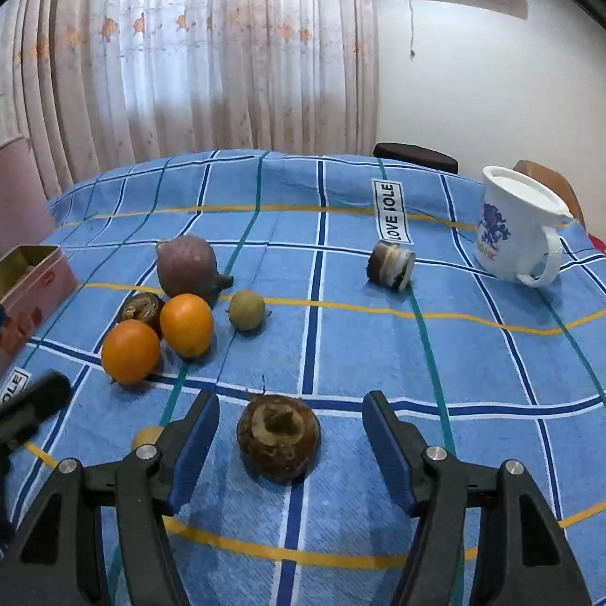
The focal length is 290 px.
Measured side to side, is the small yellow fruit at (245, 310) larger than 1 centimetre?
Yes.

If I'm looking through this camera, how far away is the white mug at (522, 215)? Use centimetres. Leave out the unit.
17.4

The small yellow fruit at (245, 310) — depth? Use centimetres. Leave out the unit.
17.8

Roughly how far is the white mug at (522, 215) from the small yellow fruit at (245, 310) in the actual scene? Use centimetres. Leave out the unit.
24.6

